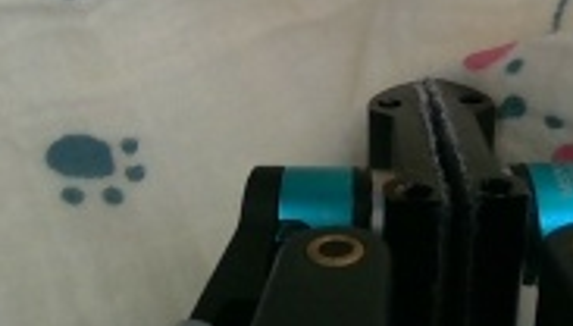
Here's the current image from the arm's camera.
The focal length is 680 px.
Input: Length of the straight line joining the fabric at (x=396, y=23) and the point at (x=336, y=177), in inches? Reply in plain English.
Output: About 1.7 inches apart.
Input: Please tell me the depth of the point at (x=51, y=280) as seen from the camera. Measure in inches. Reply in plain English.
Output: The camera is 4.0 inches from the point at (x=51, y=280).
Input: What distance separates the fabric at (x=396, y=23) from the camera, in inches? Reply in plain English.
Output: About 4.5 inches from the camera.
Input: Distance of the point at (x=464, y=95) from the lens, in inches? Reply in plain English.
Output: Roughly 3.6 inches from the viewpoint.
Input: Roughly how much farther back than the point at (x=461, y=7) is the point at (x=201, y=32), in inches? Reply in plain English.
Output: Something like 1.2 inches.
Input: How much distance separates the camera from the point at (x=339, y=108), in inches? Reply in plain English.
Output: 4.8 inches from the camera.
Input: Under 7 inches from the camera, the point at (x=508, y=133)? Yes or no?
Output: Yes.
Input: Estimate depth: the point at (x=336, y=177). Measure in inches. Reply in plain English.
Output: It's about 3.2 inches away.
